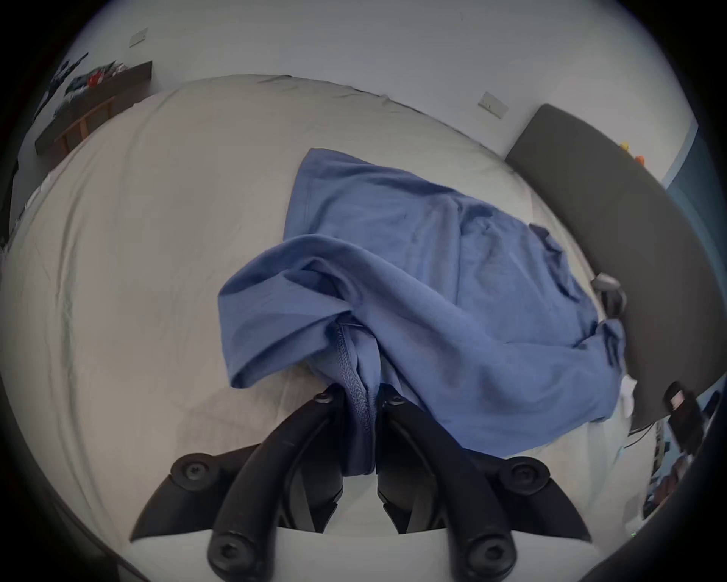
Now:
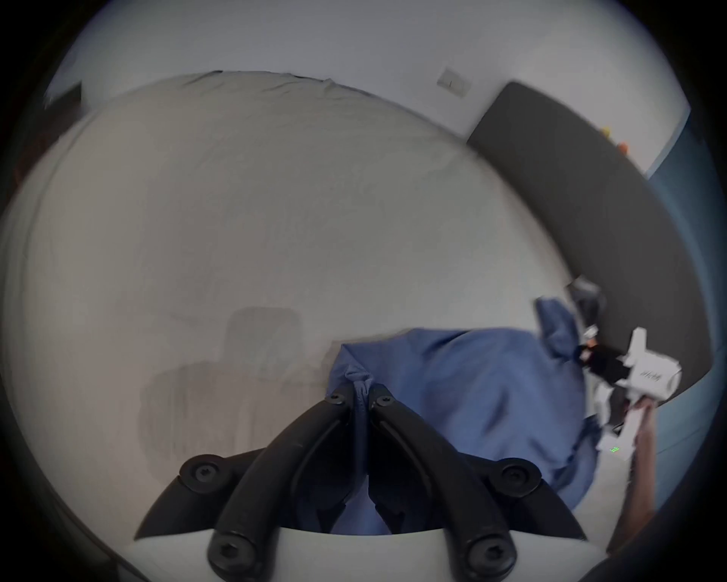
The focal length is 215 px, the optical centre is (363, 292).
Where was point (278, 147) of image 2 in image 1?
[359, 135]
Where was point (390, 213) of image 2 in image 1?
[437, 183]
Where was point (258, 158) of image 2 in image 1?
[347, 138]
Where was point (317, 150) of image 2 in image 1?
[386, 142]
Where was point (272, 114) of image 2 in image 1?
[349, 116]
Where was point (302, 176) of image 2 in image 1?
[379, 153]
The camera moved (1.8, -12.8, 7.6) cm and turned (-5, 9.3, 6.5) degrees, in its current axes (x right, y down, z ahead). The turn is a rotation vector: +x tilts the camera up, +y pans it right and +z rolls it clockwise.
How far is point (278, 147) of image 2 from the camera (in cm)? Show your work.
Match in image 1: (359, 135)
Lens distortion: too large to triangulate
Depth ≈ 23.1 cm
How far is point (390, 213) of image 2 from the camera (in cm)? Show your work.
Match in image 1: (437, 183)
Lens distortion: too large to triangulate
Depth ≈ 23.9 cm
